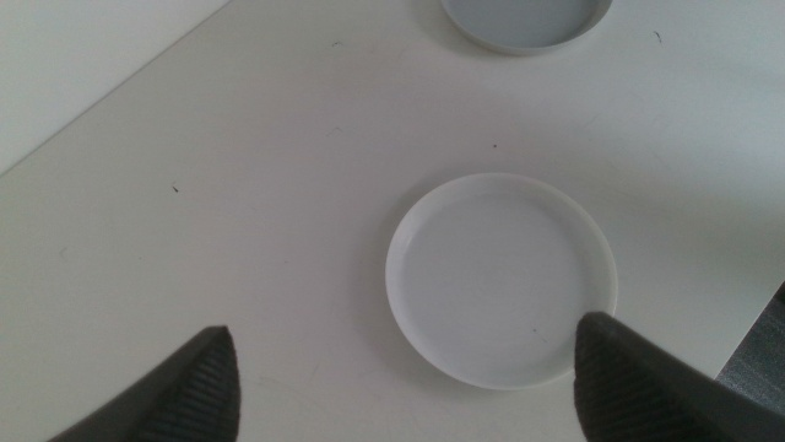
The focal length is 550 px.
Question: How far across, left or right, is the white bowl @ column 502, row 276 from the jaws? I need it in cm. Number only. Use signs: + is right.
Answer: 8.8

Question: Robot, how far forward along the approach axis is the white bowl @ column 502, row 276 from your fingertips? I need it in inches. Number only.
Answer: 12.3

